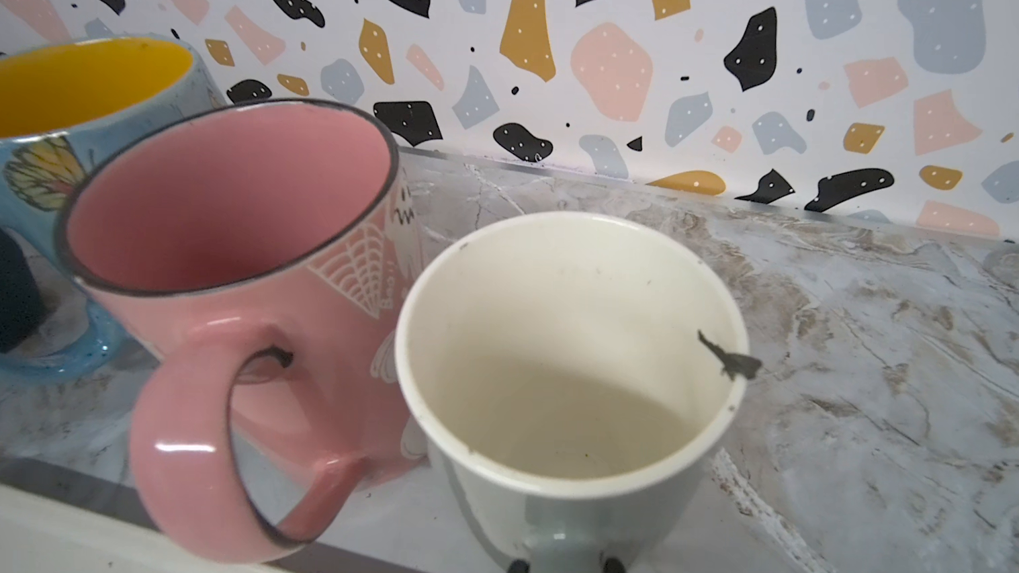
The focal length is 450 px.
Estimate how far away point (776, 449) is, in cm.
20.7
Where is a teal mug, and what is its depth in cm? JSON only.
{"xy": [31, 117], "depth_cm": 18.5}
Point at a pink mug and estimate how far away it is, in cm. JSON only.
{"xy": [237, 235], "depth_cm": 16.0}
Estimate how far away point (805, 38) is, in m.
0.276
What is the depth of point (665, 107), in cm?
32.4
